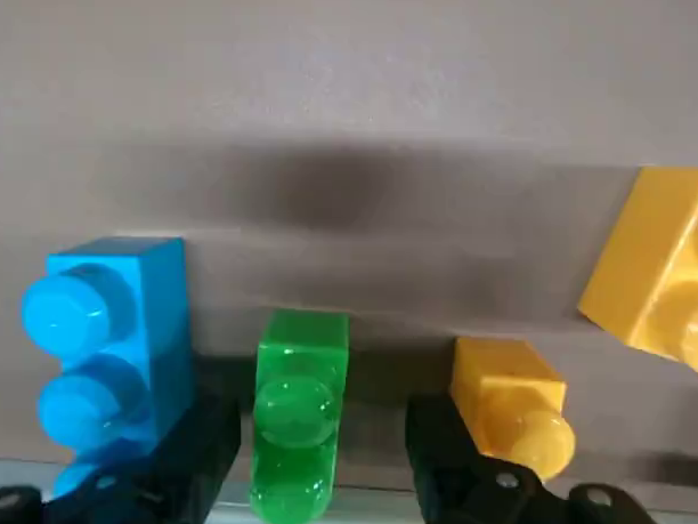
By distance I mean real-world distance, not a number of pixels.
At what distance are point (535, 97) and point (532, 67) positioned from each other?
1.1 cm

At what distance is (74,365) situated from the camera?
0.15m

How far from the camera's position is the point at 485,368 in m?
0.16

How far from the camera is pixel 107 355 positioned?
0.487ft

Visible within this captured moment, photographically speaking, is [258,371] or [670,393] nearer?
[258,371]

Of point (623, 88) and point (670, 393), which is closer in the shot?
point (623, 88)

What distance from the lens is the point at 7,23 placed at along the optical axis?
0.16 meters

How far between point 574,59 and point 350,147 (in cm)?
8.9

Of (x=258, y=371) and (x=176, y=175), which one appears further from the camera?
(x=176, y=175)

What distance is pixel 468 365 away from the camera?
16.8 cm

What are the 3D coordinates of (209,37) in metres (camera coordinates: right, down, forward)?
(-0.051, -0.083, 0.163)

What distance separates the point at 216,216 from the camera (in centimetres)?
17.7

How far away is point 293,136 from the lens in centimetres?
17.0

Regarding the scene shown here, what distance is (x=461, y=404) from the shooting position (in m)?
0.17

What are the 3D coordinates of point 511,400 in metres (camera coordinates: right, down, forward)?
(0.055, 0.047, 0.147)

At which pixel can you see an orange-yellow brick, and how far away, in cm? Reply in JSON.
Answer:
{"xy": [516, 418], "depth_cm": 14.0}

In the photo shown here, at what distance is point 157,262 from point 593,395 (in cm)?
18.9

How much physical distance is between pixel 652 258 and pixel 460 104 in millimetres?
87

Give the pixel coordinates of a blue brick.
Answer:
(111, 349)
